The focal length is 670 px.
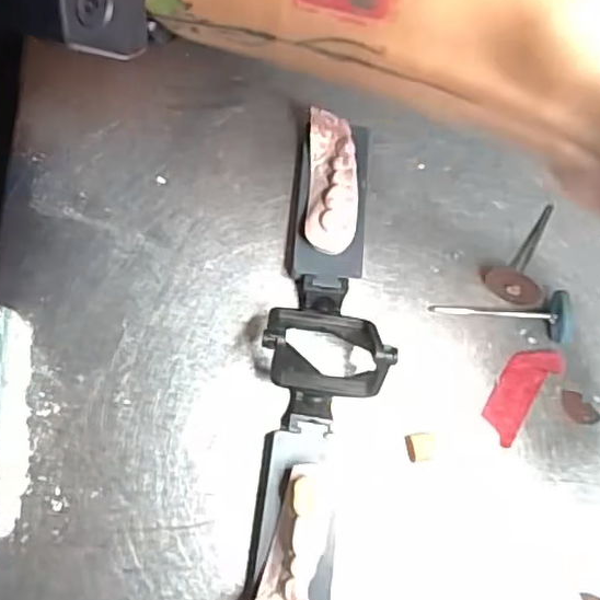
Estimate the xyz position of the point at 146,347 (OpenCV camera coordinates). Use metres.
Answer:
(-0.058, 0.018, 0.253)

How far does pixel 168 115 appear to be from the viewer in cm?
27.3

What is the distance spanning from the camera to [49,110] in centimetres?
27.1

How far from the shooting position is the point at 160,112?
27.3 cm

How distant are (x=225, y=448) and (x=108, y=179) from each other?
0.12 m

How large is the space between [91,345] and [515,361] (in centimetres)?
15.9

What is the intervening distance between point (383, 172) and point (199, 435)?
0.13 meters

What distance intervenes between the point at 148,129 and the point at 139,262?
5.7cm

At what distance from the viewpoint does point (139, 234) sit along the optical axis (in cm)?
26.2

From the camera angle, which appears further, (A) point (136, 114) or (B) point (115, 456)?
(A) point (136, 114)

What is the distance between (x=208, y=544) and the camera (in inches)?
9.48

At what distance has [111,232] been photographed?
0.26 m

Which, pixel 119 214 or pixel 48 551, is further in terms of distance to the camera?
pixel 119 214

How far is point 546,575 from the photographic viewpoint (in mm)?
253

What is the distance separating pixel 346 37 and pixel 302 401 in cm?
13.0

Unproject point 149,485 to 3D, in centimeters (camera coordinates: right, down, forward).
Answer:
(-5.4, 6.5, 24.3)

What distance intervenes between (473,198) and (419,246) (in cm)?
3.1

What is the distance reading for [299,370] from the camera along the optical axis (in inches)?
9.40

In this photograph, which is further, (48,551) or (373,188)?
(373,188)

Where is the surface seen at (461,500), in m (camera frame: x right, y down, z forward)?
(0.056, 0.069, 0.254)

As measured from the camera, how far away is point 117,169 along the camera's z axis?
0.27 meters
